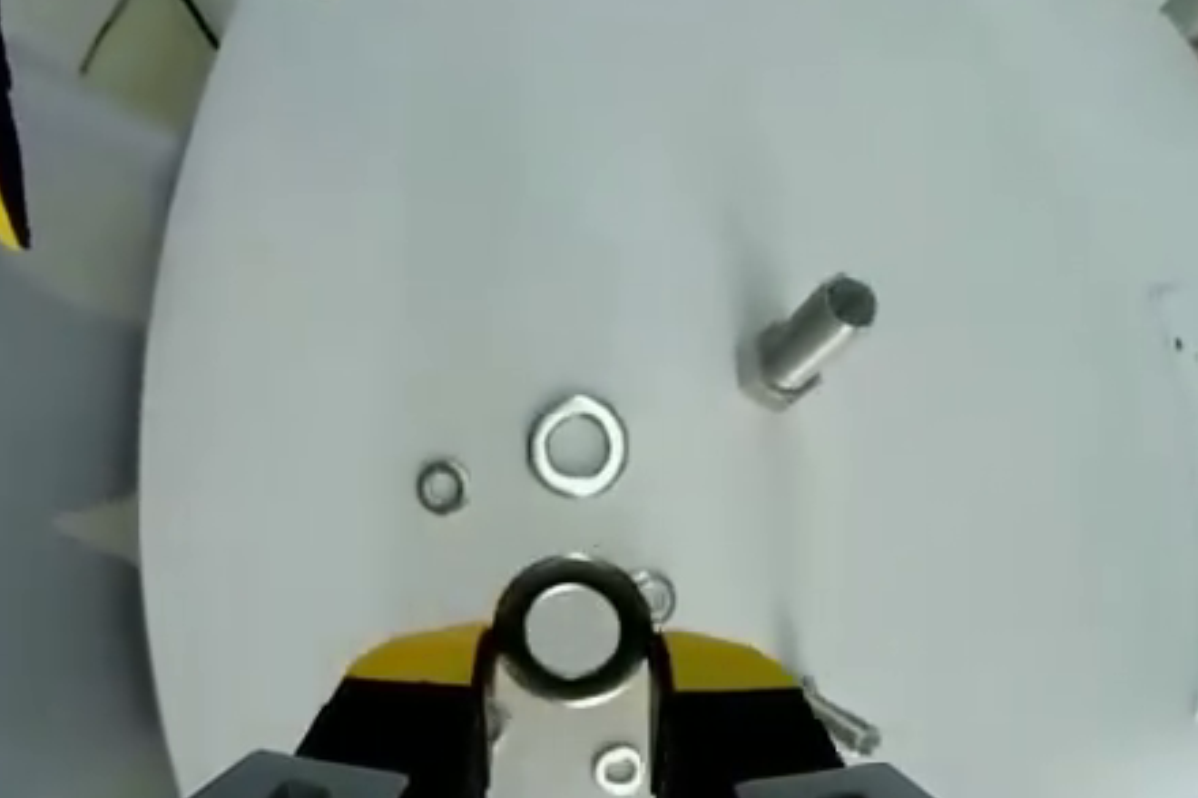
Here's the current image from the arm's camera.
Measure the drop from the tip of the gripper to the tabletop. The tips are 0.060m up.
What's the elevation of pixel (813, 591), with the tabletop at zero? Its height is 0.000m.
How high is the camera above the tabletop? It's 0.198m up.
